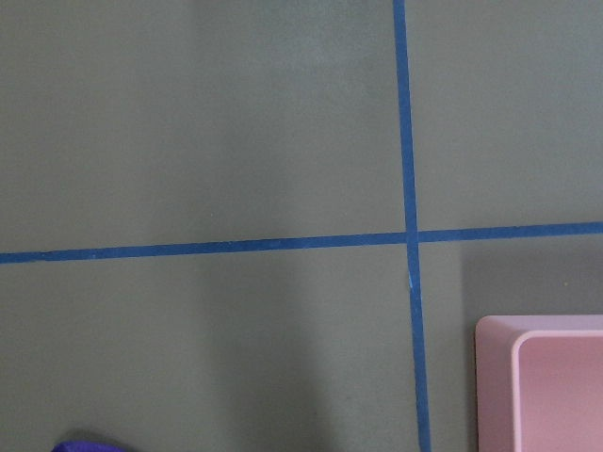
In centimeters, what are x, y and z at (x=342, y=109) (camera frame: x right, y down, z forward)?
(3.6, -10.2, 38.5)

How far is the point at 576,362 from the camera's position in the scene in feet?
1.206

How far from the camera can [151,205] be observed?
1.301ft

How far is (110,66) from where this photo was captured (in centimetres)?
39.9

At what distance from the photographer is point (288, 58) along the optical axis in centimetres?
38.8

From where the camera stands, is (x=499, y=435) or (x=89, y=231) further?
(x=89, y=231)

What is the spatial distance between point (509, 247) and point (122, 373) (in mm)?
365

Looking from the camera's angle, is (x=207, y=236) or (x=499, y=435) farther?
(x=207, y=236)

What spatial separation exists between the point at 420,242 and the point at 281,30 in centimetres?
22.6

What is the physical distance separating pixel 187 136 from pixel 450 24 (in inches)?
9.94

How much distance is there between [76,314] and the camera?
401mm

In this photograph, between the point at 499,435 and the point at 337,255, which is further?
the point at 337,255

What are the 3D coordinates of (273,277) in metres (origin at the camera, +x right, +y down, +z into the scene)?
(-0.025, 0.047, 0.390)

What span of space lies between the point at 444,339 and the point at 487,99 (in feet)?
0.698

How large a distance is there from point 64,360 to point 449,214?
1.231 feet

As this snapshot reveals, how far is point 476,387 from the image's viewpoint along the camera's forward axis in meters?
0.377

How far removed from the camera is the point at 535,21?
1.228ft

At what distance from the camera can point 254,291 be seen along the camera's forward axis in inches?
15.38

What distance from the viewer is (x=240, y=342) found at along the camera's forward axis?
1.285 ft

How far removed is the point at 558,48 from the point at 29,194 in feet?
1.613

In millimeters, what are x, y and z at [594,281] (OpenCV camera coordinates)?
(251, 49, 371)
